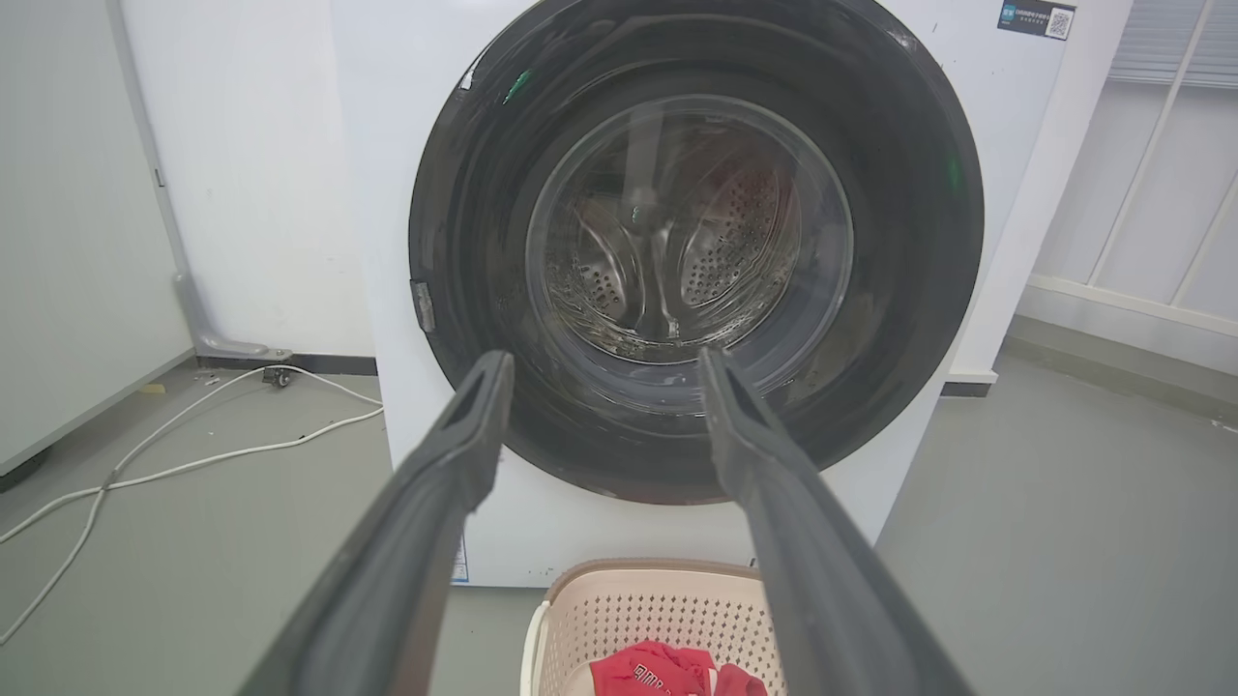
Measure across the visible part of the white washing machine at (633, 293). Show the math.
Real span ≈ 55.1 cm
Edges: (368, 293), (972, 293)
Span in pixels = 972 - 368 = 604 px
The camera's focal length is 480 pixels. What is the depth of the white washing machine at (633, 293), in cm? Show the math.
Distance from the camera = focal length · real span / span in pixels = 480 · 55.1 / 604 = 43.8 cm
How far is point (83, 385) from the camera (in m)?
0.833
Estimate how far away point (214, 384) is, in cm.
110.9
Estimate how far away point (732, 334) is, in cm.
53.4
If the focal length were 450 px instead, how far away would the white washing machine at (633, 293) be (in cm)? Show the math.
Distance from the camera = focal length · real span / span in pixels = 450 · 55.1 / 604 = 41.1 cm
